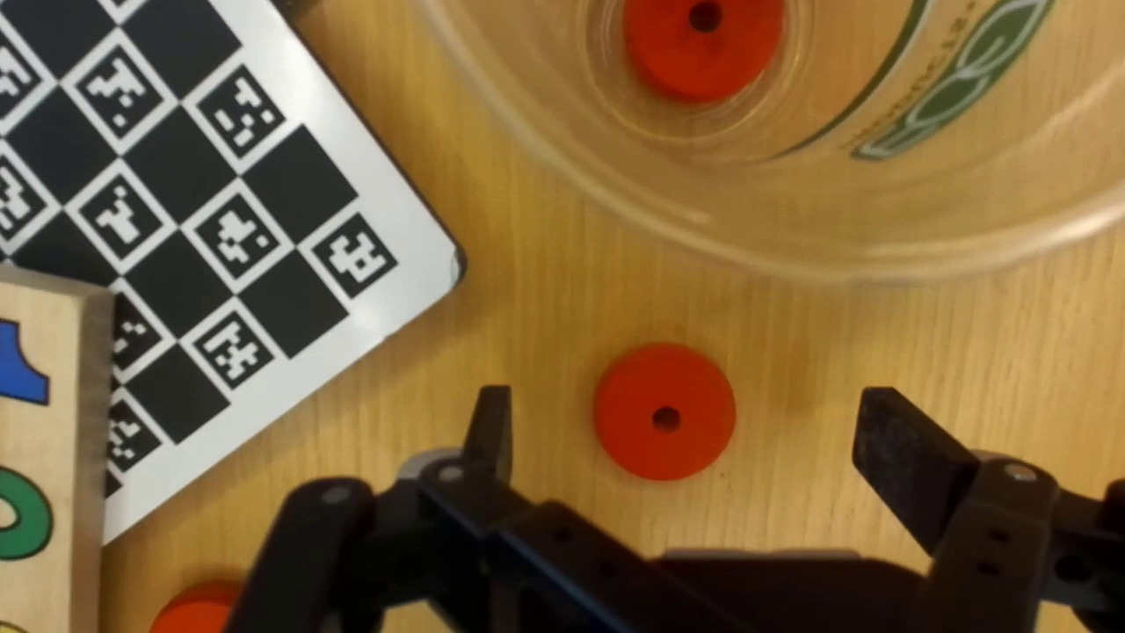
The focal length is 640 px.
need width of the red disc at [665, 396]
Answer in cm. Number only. 3.6
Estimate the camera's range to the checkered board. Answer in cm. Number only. 14.9
